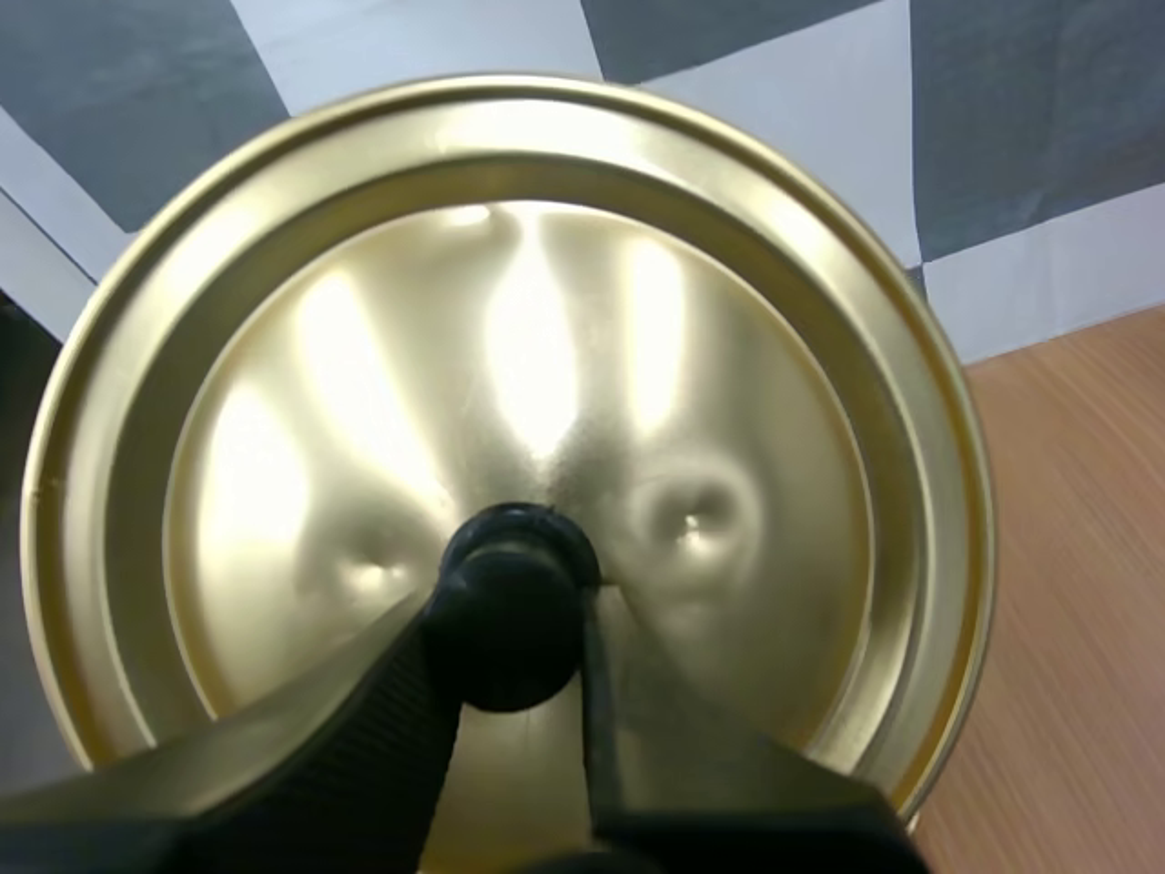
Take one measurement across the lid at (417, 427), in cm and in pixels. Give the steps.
Physical size ≈ 18.6 cm
Edges: (44, 404), (984, 462)
Apparent size = √((984 − 44)² + (462 − 404)²) = 942 px
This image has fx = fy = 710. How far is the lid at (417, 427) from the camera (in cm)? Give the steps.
Distance = focal length × physical size ÷ apparent size = 710 × 18.6 ÷ 942 = 14.0 cm
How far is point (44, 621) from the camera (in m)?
0.138
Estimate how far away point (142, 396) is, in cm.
14.2
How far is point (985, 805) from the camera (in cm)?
31.8
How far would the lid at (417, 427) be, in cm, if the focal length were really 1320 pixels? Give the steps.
Distance = focal length × physical size ÷ apparent size = 1320 × 18.6 ÷ 942 = 26.1 cm
